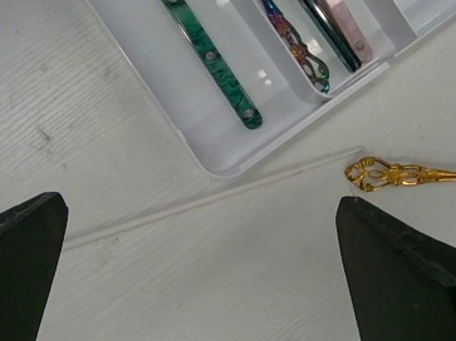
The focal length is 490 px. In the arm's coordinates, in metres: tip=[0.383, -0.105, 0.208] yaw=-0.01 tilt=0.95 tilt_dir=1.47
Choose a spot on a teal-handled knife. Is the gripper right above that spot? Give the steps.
Teal-handled knife: at (209, 65)
Spot straight below the gripper: (177, 190)
Offset right in the image ≈ 0.019 m
Offset up in the image ≈ 0.083 m
Image right, in the arm's axes = (cos(yaw), sin(yaw)) = (cos(-0.01), sin(-0.01)) = (1.000, -0.010)
Image up, in the arm's axes = (-sin(yaw), cos(yaw)) = (0.010, 1.000)
Move = offset right * image right + offset up * image up = 0.019 * (1.000, -0.010) + 0.083 * (0.010, 1.000) = (0.020, 0.083) m
Target = tip + move = (0.383, -0.105) + (0.020, 0.083) = (0.403, -0.022) m
Distance to move = sqrt(0.020^2 + 0.083^2) = 0.085 m
Lined up (within 0.02 m)? 0.085 >= 0.02, so no
